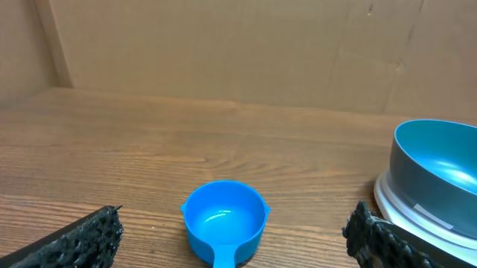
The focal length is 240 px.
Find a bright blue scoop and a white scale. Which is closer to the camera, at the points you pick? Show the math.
Bright blue scoop: pixel (226, 211), depth ≈ 29.8 cm
White scale: pixel (426, 227), depth ≈ 26.2 cm
Depths: 26.2 < 29.8
Answer: white scale
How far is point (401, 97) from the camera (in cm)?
58.5
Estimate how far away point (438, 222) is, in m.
0.25
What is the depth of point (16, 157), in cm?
38.3
